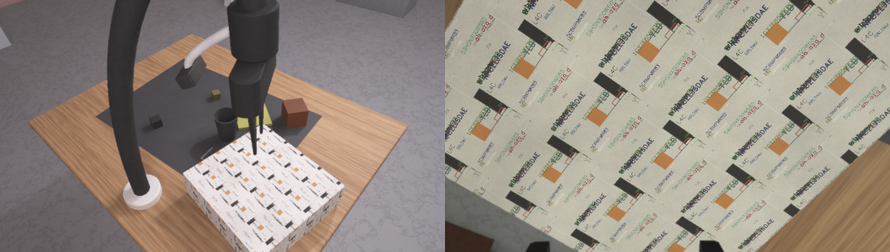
- Depth ordering question: the surface at [747, 200] in front of the surface at [834, 18] relative to the camera? Return a boolean.
- False
- Distance, the surface at [548, 238] to the surface at [613, 92]? Tell me briefly.
- Estimated: 1337 millimetres.
- How far away from the viewer does the box at [665, 86] sit? Tell me briefly.
- Roughly 278 millimetres from the viewpoint.
- Calculate the distance from the box at [665, 86] to the surface at [463, 110]. Tell me briefly.
- Best guess: 122 millimetres.
